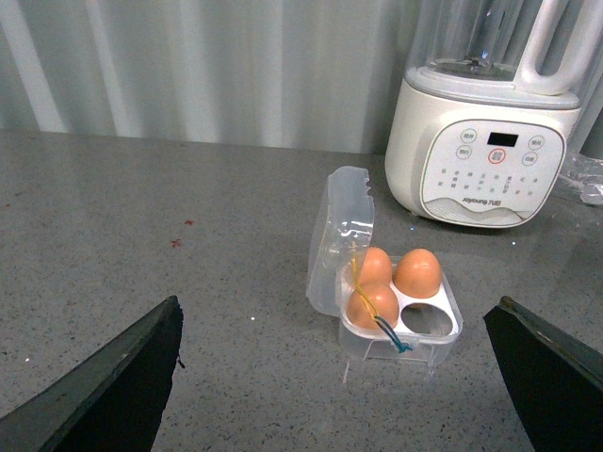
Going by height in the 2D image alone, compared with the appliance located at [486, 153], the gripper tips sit lower.
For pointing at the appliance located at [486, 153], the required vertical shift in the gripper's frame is down.
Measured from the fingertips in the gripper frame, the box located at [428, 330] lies 3.9 inches right, 6.3 inches down and 6.1 inches forward.
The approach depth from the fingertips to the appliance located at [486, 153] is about 12.9 inches.
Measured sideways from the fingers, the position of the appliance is 7.8 inches right.
